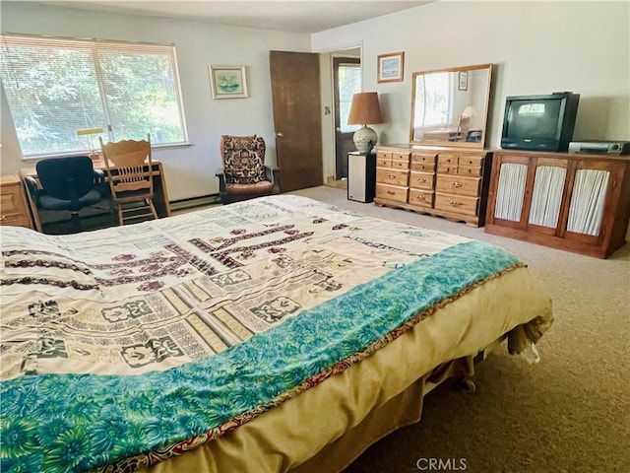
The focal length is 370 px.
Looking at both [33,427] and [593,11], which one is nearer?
[33,427]

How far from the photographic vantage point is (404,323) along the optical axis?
1.11 metres

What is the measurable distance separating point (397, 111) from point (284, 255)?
3.89 metres

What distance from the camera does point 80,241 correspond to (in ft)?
6.15

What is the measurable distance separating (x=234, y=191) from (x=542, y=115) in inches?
126

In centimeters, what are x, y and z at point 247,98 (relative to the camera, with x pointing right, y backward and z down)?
(-97, -527, -198)

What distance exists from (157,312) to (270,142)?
4.74m

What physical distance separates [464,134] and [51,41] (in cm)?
452

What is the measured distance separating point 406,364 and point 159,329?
2.44ft

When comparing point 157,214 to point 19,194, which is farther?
point 157,214

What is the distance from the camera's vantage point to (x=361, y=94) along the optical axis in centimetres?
478

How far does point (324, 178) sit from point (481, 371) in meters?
4.80

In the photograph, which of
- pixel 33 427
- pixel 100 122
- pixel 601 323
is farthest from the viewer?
pixel 100 122

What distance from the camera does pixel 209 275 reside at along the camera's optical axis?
4.77 feet

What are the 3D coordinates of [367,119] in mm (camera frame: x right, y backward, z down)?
(686, -4793, -1520)

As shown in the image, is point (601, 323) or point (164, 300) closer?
point (164, 300)

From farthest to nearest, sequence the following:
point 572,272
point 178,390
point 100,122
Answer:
1. point 100,122
2. point 572,272
3. point 178,390

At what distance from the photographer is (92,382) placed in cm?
83

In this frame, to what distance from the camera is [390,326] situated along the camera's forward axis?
108 cm

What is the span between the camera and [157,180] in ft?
14.2

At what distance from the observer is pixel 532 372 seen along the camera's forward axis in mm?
1771

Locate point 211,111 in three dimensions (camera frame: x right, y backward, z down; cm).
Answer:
(-141, -500, -169)

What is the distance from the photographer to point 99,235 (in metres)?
1.98
